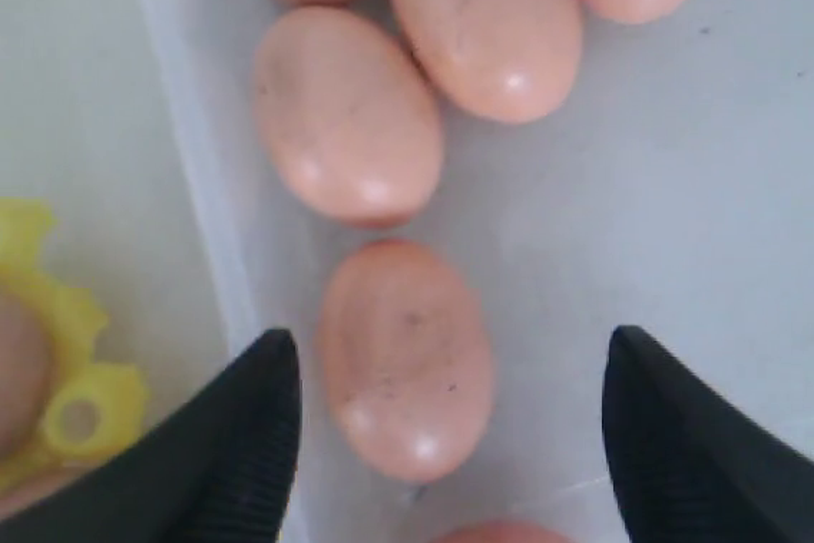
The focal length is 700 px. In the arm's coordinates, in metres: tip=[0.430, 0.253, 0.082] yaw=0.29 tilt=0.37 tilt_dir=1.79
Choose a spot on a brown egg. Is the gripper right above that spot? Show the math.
Brown egg: pixel (403, 337)
Where the gripper would land: (445, 329)
Gap right in the picture ≈ -0.010 m
Gap up in the picture ≈ -0.001 m
Picture right, in the arm's axes = (cos(yaw), sin(yaw)) = (cos(0.29), sin(0.29)) = (0.958, 0.286)
Picture up, in the arm's axes = (-sin(yaw), cos(yaw)) = (-0.286, 0.958)
Move = gap right × picture right + gap up × picture up = -0.010 × (0.958, 0.286) + (-0.001) × (-0.286, 0.958) = (-0.009, -0.004) m
Goal = tip + move = (0.430, 0.253) + (-0.009, -0.004) = (0.421, 0.249) m
Length of the move = √((-0.009)² + (-0.004)²) = 0.010 m
Lined up (within 0.02 m)? 0.010 < 0.02, so yes
